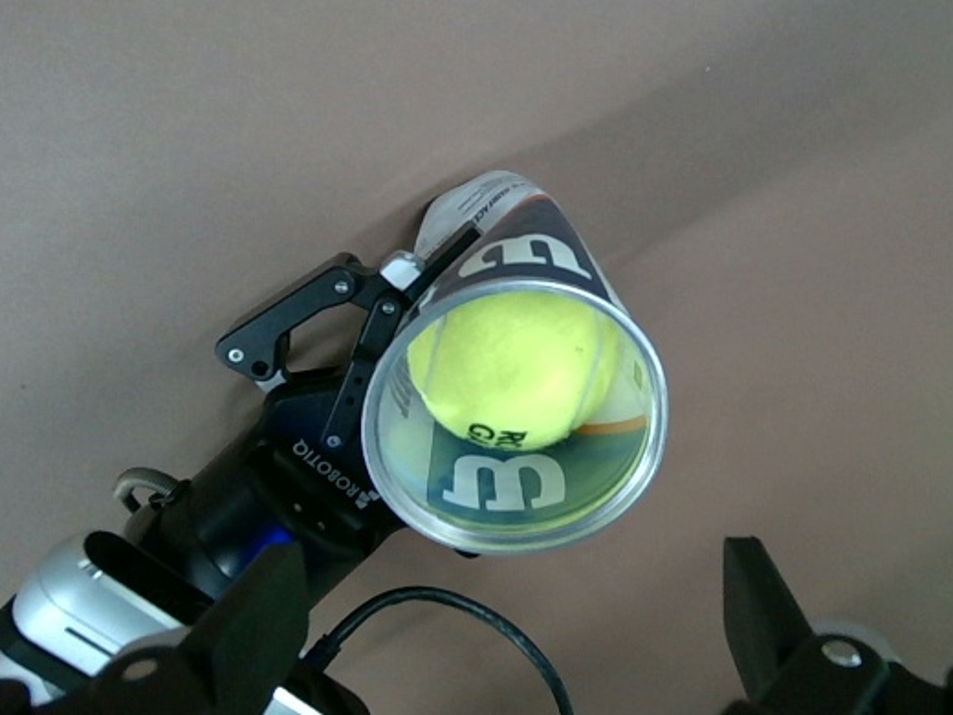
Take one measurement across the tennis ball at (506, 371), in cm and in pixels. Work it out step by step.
Actual span ≈ 6.6 cm
Edges: (409, 371), (614, 371)
Apparent span = 614 - 409 = 205 px
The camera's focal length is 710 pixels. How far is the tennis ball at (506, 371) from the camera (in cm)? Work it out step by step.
Depth = focal length × actual span / apparent span = 710 × 6.6 / 205 = 22.9 cm
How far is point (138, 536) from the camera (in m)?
0.311
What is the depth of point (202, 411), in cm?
37.7
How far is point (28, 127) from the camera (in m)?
0.313
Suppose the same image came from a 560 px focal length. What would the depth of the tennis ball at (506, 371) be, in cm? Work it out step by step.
Depth = focal length × actual span / apparent span = 560 × 6.6 / 205 = 18.0 cm
